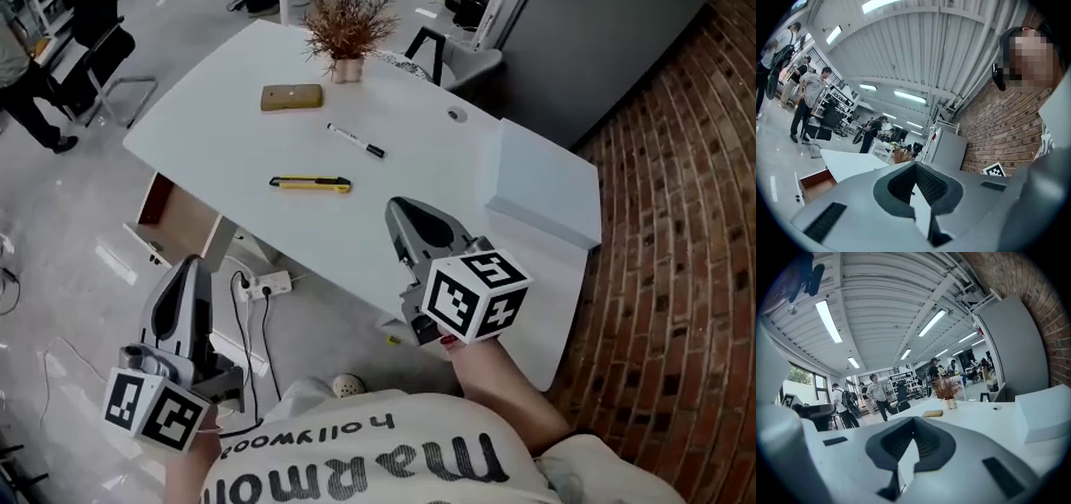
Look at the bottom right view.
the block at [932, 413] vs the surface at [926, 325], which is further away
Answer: The surface at [926, 325]
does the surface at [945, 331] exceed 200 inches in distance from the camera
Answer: No
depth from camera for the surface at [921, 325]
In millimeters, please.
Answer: 2347 millimeters
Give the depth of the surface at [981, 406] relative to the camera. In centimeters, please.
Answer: 36.6 centimeters
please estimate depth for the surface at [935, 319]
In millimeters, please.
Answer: 1664 millimeters
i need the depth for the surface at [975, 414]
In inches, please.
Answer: 12.9 inches
